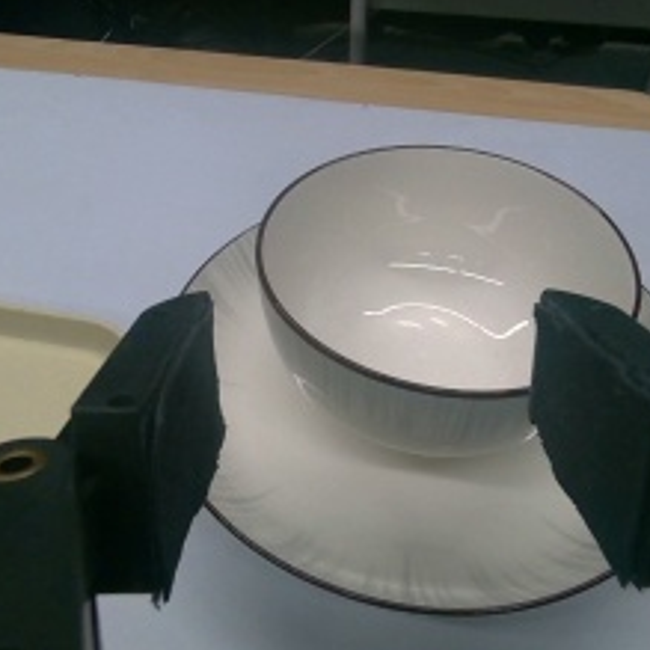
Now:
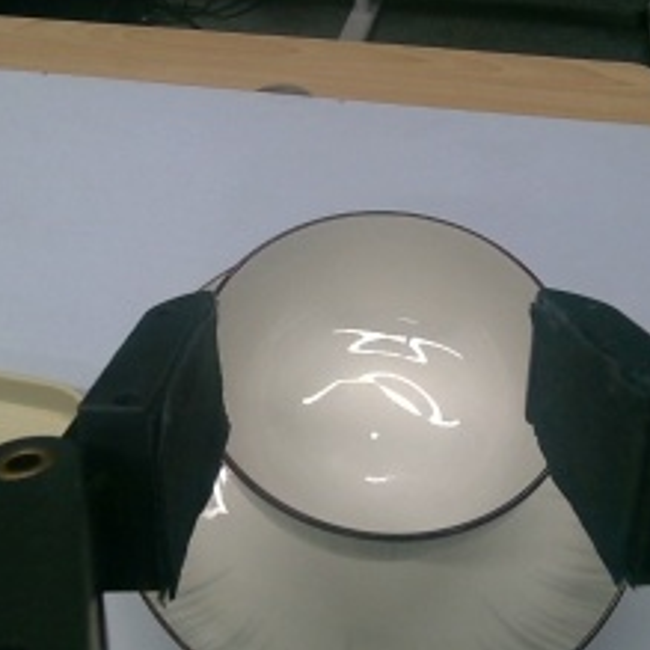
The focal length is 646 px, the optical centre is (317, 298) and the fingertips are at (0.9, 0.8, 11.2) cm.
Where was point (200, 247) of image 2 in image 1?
[215, 213]
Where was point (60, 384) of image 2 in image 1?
[92, 315]
